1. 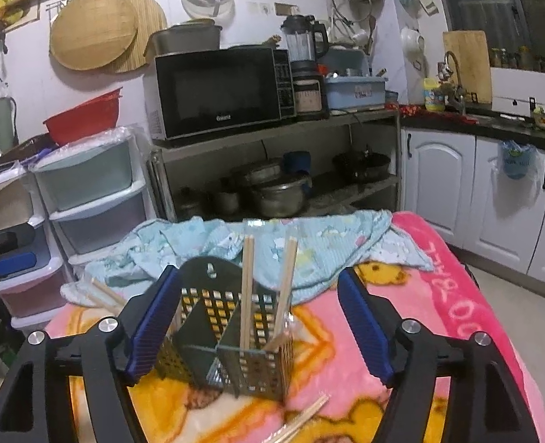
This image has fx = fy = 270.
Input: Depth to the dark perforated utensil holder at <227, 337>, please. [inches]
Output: Looks like 10.0 inches.
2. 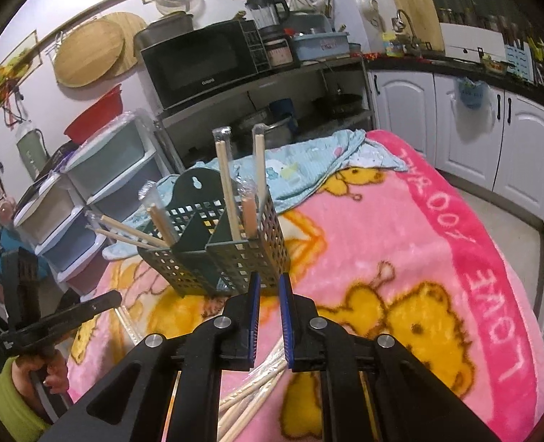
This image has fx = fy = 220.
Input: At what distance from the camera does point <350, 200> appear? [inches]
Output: Roughly 14.5 inches.
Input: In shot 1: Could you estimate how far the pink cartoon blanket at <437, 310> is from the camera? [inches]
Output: Somewhere near 13.5 inches.
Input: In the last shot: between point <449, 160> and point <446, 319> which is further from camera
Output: Farther: point <449, 160>
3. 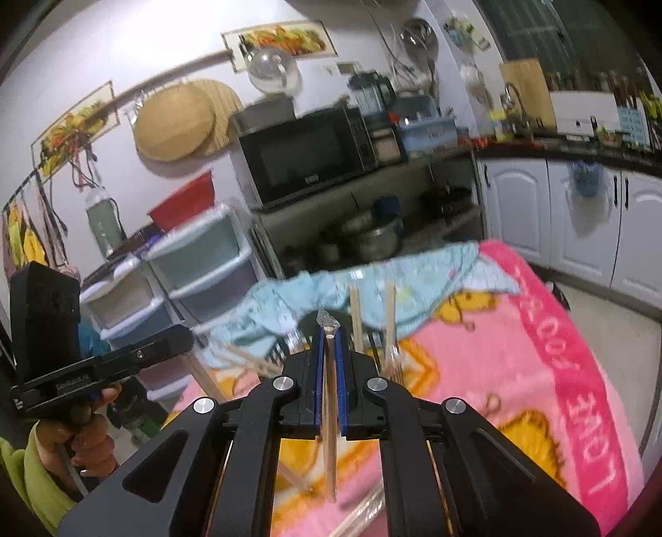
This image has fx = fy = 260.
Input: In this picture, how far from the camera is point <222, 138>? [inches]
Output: Roughly 37.0 inches from the viewpoint.
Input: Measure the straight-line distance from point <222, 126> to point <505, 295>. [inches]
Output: About 46.7 inches, straight-line.
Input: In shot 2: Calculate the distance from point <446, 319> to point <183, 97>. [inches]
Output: roughly 34.6 inches
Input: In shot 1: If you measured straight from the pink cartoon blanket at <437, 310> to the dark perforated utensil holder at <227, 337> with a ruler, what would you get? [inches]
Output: 12.4 inches
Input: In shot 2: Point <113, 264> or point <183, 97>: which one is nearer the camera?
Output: That's point <113, 264>.
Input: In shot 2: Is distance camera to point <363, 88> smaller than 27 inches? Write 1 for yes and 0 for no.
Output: 0
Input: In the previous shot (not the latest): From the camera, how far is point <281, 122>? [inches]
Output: Depth: 33.9 inches.
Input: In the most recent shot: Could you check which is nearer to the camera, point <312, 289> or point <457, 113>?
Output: Point <312, 289>.
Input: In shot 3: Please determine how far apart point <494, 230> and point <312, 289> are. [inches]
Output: Best guess: 48.9 inches.
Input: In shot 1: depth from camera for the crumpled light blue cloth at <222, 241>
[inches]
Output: Estimated at 20.6 inches.
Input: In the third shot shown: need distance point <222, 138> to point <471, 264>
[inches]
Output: About 42.0 inches apart.
